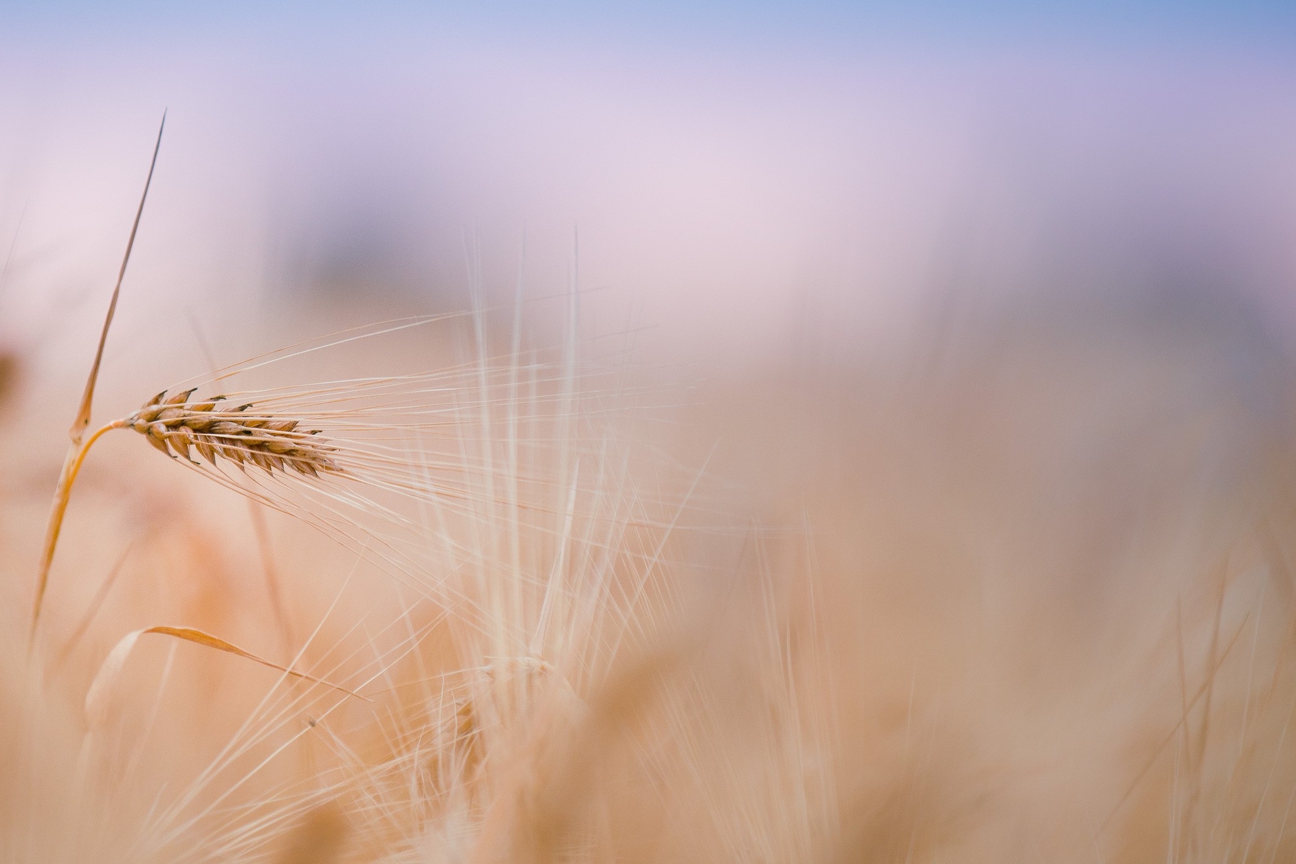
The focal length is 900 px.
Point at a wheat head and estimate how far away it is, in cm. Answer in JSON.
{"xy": [232, 435], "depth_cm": 26.7}
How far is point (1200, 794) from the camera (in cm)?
31.9
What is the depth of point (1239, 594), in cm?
34.8
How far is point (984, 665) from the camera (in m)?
0.33
